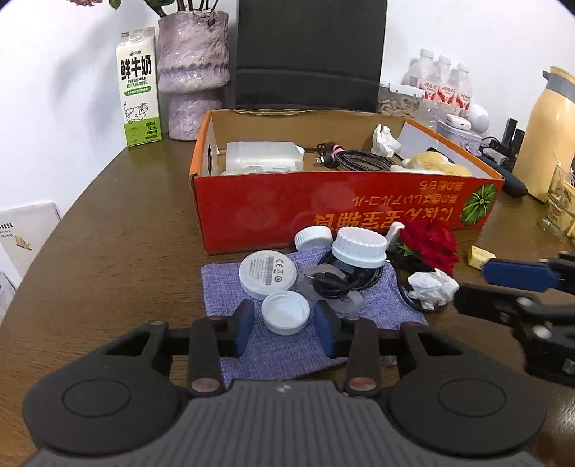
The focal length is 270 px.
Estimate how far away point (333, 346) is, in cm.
9.4
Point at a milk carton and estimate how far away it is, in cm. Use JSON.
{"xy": [134, 52], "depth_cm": 31.9}
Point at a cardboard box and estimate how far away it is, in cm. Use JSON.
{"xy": [250, 211], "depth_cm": 18.5}
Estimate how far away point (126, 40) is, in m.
0.307
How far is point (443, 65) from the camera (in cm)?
43.8
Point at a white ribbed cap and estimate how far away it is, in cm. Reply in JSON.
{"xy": [358, 247], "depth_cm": 17.7}
